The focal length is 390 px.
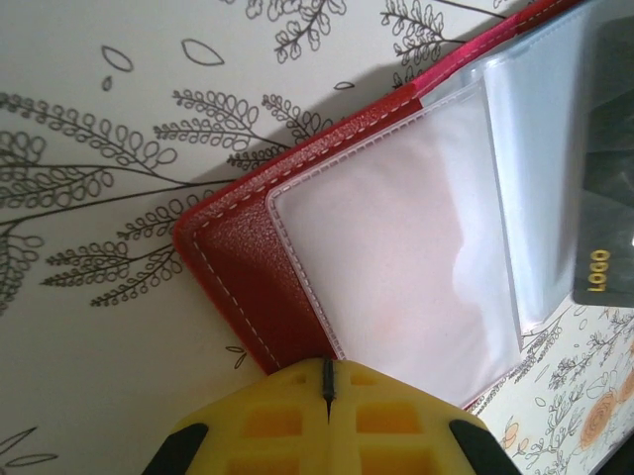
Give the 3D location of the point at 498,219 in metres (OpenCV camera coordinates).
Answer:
(0.051, -0.005, 0.110)

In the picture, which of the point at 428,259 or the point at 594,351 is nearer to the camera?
the point at 428,259

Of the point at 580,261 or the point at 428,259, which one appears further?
the point at 580,261

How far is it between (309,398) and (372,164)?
0.158ft

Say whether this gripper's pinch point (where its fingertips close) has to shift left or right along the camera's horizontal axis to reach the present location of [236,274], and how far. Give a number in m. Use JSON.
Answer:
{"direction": "left", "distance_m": 0.018}

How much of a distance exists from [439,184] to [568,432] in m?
0.20

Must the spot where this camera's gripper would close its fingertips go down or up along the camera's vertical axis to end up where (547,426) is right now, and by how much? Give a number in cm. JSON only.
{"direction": "down", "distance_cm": 6.1}

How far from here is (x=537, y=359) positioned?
165 millimetres

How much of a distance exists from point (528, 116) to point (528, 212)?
29 millimetres

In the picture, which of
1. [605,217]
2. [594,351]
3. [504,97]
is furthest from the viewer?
[594,351]

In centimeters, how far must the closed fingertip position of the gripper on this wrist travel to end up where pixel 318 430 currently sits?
3.3

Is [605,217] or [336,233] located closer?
[336,233]

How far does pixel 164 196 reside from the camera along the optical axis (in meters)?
0.07

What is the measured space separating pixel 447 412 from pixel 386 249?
1.45 inches

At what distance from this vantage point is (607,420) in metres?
0.24

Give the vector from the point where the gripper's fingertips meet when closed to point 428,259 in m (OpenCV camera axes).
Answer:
(0.025, -0.029, 0.004)

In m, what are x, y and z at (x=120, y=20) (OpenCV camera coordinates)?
(-0.030, -0.033, 0.057)

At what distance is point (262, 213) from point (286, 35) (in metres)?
0.03

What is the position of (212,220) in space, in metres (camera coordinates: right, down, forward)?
(-0.020, -0.003, 0.070)

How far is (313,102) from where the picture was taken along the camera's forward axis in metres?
0.08

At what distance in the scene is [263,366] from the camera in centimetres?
8.6

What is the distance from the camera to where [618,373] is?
0.23m

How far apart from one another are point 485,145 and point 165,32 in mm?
78

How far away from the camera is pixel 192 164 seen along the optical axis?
0.07 m

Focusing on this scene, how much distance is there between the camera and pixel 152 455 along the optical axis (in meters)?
0.08

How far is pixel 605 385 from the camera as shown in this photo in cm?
22.3

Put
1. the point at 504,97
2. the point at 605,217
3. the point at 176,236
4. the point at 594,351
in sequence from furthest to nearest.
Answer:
the point at 594,351
the point at 605,217
the point at 504,97
the point at 176,236
